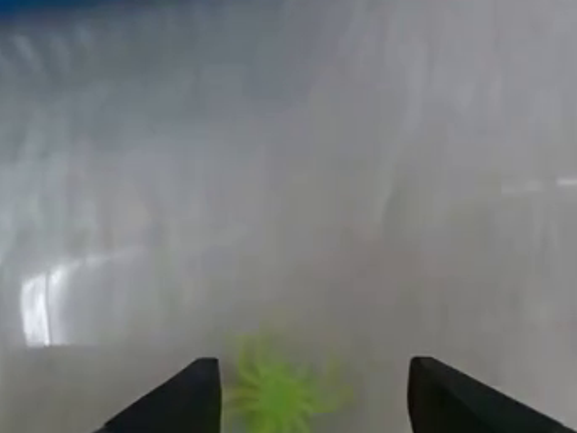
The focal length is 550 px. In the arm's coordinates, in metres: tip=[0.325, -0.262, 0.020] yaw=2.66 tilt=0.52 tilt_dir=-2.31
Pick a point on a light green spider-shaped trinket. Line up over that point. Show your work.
Light green spider-shaped trinket: pixel (276, 405)
Spot straight below the gripper: (307, 383)
Gap right in the image: about -0.007 m
Gap up in the image: about -0.005 m
Image right, in the arm's axes = (cos(yaw), sin(yaw)) = (cos(2.66), sin(2.66)) = (-0.886, 0.463)
Image up, in the arm's axes = (-sin(yaw), cos(yaw)) = (-0.463, -0.886)
Move = gap right * image right + gap up * image up = -0.007 * (-0.886, 0.463) + (-0.005) * (-0.463, -0.886) = (0.009, 0.001) m
Target = tip + move = (0.325, -0.262) + (0.009, 0.001) = (0.334, -0.261) m
Distance to move = sqrt(0.009^2 + 0.001^2) = 0.009 m
Lined up before moving (within 0.02 m)? 0.009 < 0.02, so yes
